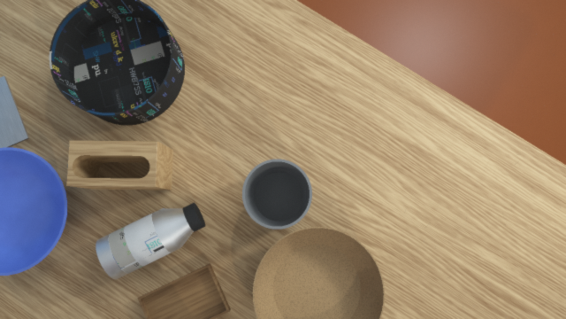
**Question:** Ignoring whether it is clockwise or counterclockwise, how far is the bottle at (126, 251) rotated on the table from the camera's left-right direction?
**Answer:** 26 deg

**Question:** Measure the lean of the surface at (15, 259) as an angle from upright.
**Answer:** 45 deg

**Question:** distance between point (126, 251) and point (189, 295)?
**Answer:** 92 millimeters

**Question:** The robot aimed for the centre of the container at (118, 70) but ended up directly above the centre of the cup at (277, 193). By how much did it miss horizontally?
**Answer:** 238 millimeters

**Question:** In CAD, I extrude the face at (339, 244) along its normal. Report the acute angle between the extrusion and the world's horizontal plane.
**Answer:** 42 deg

